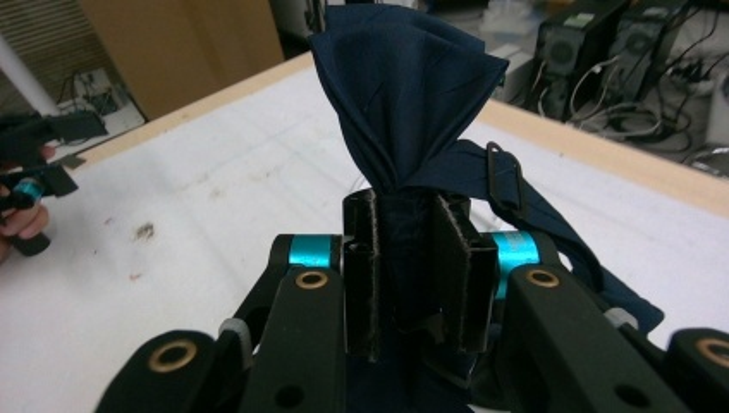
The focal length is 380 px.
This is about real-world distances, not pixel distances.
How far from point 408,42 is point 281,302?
0.224 ft

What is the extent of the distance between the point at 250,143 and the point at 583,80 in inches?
54.71

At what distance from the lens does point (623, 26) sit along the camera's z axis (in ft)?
4.324

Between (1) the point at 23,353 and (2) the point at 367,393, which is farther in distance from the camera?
(1) the point at 23,353

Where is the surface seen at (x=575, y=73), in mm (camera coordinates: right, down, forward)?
(765, -482, 1351)

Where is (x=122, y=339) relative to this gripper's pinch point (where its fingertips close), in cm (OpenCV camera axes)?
(-18.5, 9.1, 15.8)

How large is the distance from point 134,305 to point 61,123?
172 mm

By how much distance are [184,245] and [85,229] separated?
123mm

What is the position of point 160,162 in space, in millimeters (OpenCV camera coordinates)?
(-241, -51, 439)

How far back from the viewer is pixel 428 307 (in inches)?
3.71

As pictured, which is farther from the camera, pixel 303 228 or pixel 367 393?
pixel 303 228

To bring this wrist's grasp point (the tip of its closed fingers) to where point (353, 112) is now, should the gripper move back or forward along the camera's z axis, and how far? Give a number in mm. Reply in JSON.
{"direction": "back", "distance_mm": 20}

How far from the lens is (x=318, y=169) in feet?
1.268

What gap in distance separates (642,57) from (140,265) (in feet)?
5.439

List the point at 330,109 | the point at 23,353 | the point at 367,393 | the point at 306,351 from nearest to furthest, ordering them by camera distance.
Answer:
the point at 306,351, the point at 367,393, the point at 23,353, the point at 330,109

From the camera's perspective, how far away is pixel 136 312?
28.6 centimetres

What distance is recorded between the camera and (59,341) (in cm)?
27.8

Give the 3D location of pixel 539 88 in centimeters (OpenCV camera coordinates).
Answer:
(69.2, -46.5, 147.8)

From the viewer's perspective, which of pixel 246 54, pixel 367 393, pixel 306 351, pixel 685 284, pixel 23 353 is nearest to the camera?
pixel 306 351

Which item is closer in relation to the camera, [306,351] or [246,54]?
[306,351]

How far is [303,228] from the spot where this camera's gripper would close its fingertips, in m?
0.224

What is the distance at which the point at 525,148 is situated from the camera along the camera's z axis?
1.198 ft

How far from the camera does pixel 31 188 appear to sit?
10.26 inches

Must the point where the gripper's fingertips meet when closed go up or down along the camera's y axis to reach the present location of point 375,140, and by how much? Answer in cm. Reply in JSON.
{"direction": "up", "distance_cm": 2.3}

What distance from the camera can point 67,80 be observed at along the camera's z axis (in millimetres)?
1993

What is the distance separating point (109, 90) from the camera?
187.4cm

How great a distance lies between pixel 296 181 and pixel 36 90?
1.999 metres
